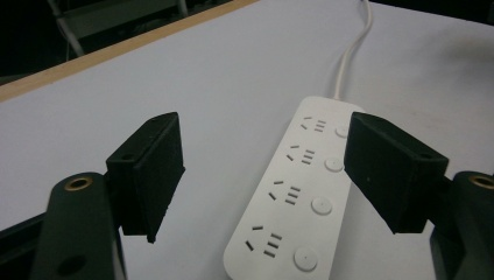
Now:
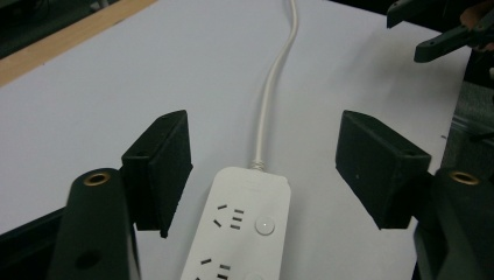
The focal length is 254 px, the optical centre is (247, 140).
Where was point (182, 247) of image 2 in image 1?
[266, 151]
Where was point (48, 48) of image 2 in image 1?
[165, 29]
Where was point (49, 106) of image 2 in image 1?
[167, 61]
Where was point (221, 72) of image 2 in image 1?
[301, 49]
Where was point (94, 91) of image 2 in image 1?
[199, 54]
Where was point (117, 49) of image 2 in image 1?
[216, 31]
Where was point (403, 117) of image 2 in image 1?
[472, 89]
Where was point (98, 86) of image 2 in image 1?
[202, 52]
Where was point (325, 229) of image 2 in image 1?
hidden
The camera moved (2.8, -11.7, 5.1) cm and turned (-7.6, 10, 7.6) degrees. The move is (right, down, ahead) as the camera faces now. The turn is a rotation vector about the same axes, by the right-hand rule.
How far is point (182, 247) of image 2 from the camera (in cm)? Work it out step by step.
Same point in image 1: (266, 151)
Lens distortion: small
Without the rotation = (266, 151) rotated by (7.6, -10, -7.6) degrees = (221, 118)
Parallax in y = 118 - 247 = -129 px
Pixels from centre = 118 - 140 = -22 px
Depth = (focal length * move down - pixels from centre * move ahead) / parallax = (254 * (-11.7) - (-22) * 5.1) / (-129) = (-2971.8 - (-112.2)) / (-129) = -2859.6 / (-129) = 22.2 cm
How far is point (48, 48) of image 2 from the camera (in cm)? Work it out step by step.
Same point in image 1: (165, 29)
Lens distortion: small
Without the rotation = (165, 29) rotated by (7.6, -10, -7.6) degrees = (85, -8)
Parallax in y = -8 - 48 = -56 px
Pixels from centre = -8 - 140 = -148 px
Depth = (focal length * move down - pixels from centre * move ahead) / parallax = (254 * (-11.7) - (-148) * 5.1) / (-56) = (-2971.8 - (-754.8)) / (-56) = -2217 / (-56) = 39.6 cm
